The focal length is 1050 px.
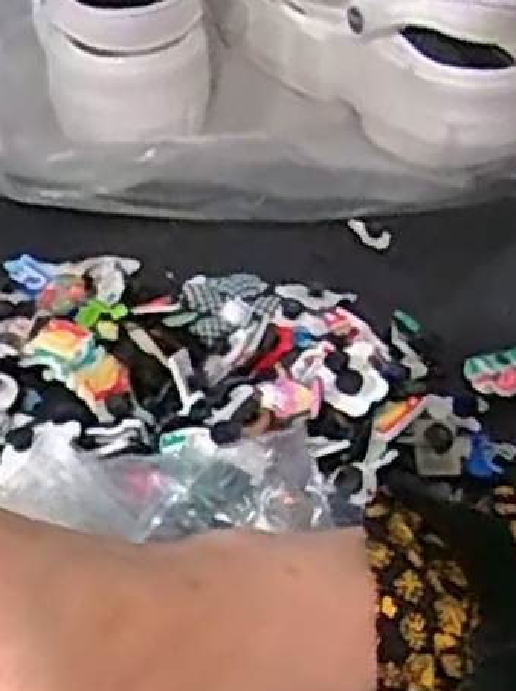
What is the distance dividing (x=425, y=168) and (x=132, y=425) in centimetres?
26.0

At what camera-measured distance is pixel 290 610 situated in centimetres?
26.3

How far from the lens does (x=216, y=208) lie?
574 millimetres

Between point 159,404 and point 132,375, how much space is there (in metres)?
0.021

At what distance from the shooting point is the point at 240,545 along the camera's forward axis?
0.926 ft

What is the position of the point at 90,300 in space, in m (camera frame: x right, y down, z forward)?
(-0.082, -0.022, 0.516)

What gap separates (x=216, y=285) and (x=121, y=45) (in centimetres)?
17.6

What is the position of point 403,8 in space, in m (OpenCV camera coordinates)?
(0.082, -0.189, 0.582)

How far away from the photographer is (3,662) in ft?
0.725

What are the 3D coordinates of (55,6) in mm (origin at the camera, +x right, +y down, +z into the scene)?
(-117, -196, 604)

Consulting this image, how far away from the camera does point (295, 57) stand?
684 millimetres

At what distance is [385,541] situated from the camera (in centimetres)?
27.4

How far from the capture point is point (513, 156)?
0.598 m

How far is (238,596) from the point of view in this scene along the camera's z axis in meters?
0.261

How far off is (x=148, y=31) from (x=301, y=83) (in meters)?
0.125

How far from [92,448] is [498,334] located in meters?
0.632

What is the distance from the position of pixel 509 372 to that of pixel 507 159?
174 millimetres

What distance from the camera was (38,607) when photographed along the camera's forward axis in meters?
0.226
